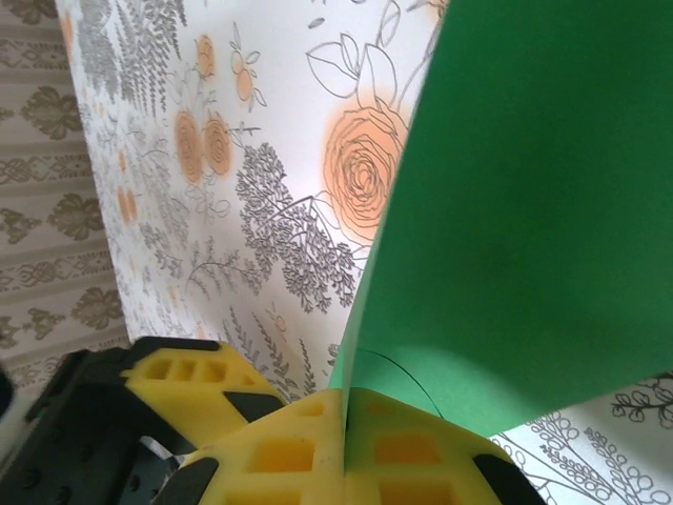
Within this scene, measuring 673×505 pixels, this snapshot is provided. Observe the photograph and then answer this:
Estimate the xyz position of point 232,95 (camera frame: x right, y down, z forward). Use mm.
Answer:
(-46, -67, 175)

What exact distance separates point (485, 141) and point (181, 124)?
0.20 m

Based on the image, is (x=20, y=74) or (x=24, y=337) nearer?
(x=20, y=74)

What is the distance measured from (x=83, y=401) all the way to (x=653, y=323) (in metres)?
0.19

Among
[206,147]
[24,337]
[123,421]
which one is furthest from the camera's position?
[24,337]

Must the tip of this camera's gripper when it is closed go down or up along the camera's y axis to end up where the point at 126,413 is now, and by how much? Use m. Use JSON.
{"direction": "down", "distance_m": 0.033}

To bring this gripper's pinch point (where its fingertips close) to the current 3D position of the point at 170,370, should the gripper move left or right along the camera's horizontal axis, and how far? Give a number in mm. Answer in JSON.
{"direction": "left", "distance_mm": 71}

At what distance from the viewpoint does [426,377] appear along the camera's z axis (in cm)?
11.0

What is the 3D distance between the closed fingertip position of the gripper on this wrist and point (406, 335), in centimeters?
2.7

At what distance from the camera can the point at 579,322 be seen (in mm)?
79

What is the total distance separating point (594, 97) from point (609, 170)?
0.041 ft

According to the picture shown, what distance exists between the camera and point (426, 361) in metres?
0.11

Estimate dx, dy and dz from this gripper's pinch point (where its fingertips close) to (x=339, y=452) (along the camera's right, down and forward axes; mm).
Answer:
(-1, -4, -30)

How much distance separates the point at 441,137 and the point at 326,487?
7.1 centimetres

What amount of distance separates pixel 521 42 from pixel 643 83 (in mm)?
21

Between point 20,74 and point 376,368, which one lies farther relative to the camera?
point 20,74

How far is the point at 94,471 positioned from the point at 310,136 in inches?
6.17

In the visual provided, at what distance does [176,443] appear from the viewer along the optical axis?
0.610 feet

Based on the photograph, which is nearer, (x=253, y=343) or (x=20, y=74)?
(x=253, y=343)

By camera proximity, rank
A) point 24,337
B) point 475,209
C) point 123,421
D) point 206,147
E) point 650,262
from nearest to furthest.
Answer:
1. point 650,262
2. point 475,209
3. point 123,421
4. point 206,147
5. point 24,337

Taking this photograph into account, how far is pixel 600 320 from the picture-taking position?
76 mm

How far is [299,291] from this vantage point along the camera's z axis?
0.17 meters

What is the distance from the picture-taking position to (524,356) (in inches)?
3.56

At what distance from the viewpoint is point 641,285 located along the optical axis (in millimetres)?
70

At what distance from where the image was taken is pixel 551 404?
0.09m

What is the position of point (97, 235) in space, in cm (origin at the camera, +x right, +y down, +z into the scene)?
(-35.9, -2.5, 60.3)

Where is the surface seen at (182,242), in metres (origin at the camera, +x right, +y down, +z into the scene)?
(-0.106, -0.007, 0.277)
